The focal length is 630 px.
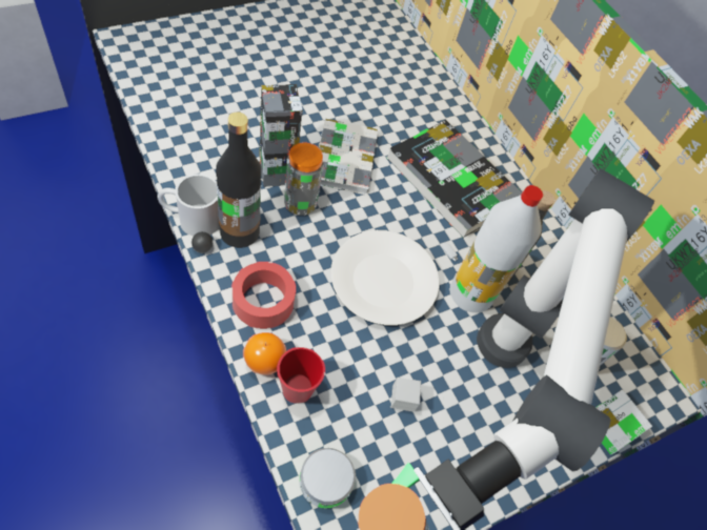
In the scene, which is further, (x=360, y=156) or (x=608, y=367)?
(x=360, y=156)

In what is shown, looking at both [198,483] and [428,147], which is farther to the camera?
[198,483]

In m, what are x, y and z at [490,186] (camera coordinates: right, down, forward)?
(0.289, -0.165, 1.324)

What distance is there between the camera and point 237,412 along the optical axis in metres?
1.98

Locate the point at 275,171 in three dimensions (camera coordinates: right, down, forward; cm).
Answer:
(-15.4, -18.3, 124.1)

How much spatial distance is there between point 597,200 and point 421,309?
16.84 inches

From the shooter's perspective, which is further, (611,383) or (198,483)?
(198,483)

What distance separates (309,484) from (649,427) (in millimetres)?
597

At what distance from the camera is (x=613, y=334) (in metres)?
1.06

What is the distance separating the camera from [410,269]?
1215mm

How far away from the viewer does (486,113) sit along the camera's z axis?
1.46 meters

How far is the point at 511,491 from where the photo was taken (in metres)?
1.02

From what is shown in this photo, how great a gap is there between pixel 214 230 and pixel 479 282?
0.50 m

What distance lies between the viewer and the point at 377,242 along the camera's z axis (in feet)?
4.03

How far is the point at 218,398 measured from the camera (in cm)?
199.6

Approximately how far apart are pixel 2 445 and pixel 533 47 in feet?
5.82

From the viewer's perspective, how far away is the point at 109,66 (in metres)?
1.39
